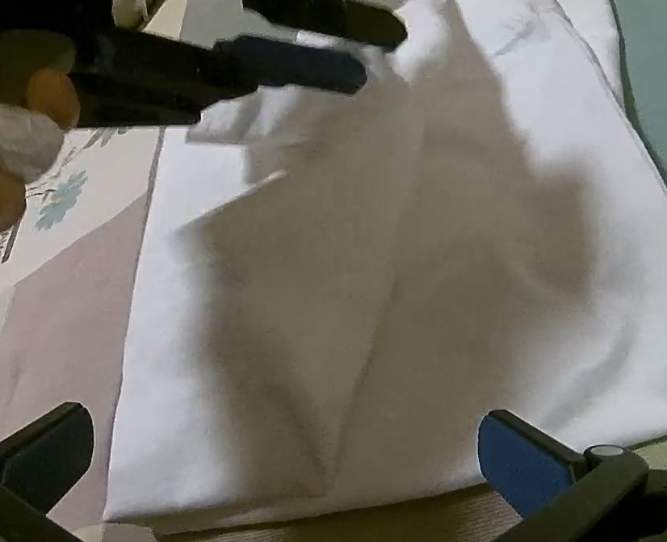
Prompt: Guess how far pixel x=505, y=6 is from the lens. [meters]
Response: 0.262 m.

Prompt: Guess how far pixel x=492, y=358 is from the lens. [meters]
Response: 0.190 m.

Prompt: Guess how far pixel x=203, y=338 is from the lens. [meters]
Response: 0.261 m.

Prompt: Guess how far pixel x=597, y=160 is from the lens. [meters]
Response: 0.198 m.

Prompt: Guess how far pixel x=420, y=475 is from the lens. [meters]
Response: 0.188 m.

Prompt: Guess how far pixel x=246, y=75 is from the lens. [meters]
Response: 0.221 m.

